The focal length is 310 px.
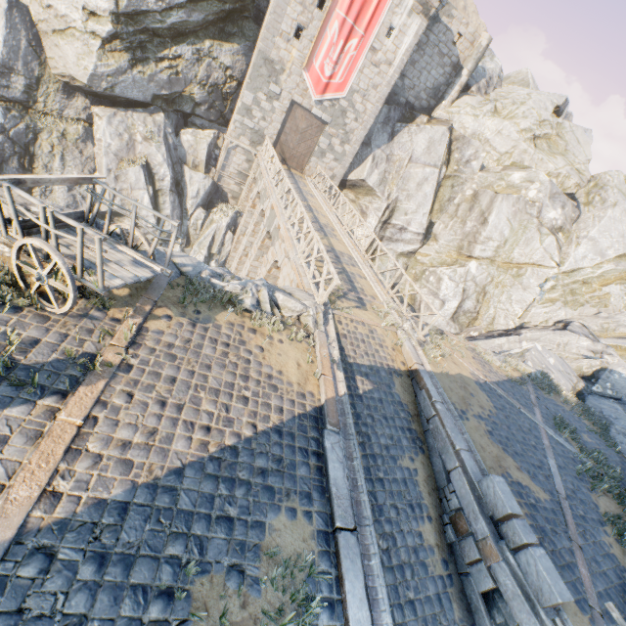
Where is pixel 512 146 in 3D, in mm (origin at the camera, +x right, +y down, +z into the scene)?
(15998, -13404, 25156)

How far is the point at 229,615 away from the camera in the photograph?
343 cm

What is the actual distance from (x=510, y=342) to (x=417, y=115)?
1943cm

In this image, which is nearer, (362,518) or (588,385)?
(362,518)

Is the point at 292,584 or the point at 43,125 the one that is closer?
the point at 292,584

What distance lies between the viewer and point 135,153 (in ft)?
66.1

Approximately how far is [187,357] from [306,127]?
2222 cm

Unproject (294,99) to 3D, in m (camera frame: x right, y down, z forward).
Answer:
(-1.23, -14.54, 21.30)

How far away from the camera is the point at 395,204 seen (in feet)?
86.5

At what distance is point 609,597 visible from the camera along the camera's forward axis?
647cm

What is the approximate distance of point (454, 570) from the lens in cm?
643

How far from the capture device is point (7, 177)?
4.48 metres

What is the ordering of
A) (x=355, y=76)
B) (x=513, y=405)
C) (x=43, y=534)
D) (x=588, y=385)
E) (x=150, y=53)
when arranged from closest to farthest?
(x=43, y=534) → (x=513, y=405) → (x=588, y=385) → (x=150, y=53) → (x=355, y=76)

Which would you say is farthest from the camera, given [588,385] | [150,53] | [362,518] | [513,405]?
[150,53]

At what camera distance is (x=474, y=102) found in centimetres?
2573

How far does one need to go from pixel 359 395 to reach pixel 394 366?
7.03 ft

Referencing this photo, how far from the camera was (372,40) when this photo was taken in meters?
20.1

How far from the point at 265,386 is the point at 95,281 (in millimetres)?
3374

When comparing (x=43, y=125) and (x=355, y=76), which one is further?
(x=355, y=76)

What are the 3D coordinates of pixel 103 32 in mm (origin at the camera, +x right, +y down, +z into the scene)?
(-11113, -14843, 16578)

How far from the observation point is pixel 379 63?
20969 millimetres

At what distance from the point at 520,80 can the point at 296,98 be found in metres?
24.9

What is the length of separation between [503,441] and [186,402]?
888 centimetres
